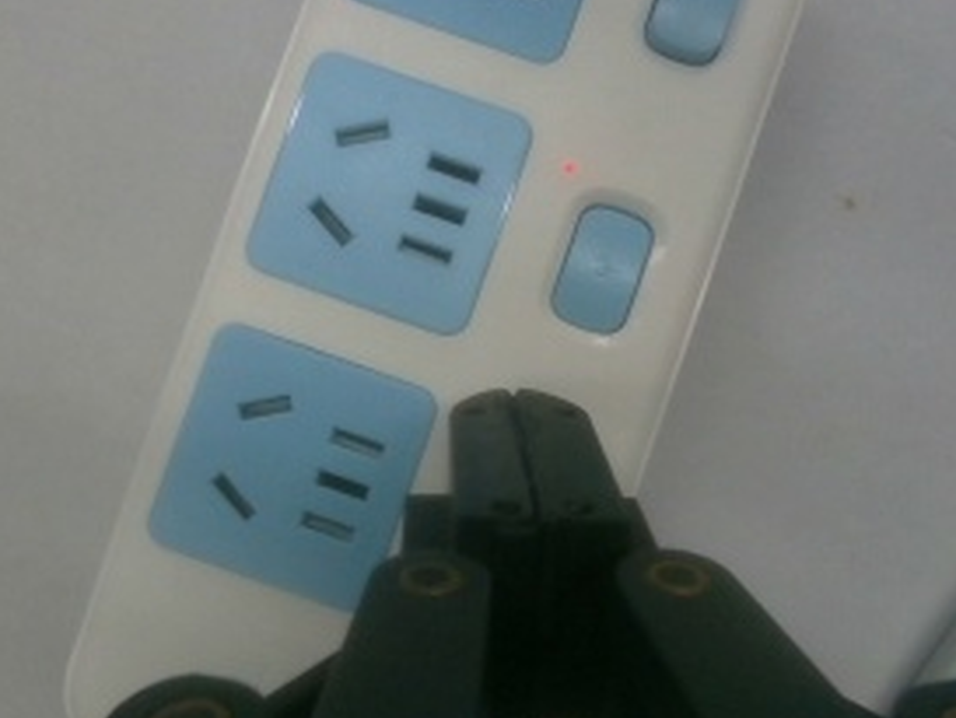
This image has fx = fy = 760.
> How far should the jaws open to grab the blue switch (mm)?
11 mm
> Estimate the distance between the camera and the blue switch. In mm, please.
110 mm
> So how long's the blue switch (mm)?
18 mm
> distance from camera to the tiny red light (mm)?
110 mm
